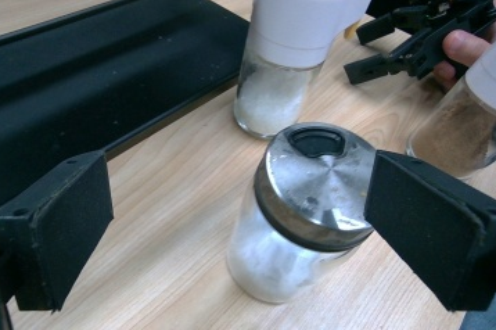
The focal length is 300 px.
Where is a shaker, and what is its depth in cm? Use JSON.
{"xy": [305, 212], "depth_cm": 11.0}
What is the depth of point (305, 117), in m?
0.30
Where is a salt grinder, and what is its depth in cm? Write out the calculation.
Position in the image: (286, 63)
Endpoints: (250, 27), (318, 71)
Span in pixels = sqrt((318 - 250)^2 + (71 - 27)^2) = 81 px
Physical span: about 5.9 cm
Distance from the camera = focal length * physical span / span in pixels = 300 * 5.9 / 81 = 21.9 cm
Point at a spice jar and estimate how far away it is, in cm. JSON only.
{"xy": [467, 119], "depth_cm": 22.0}
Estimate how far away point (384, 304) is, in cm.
19.5
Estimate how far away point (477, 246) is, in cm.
6.2
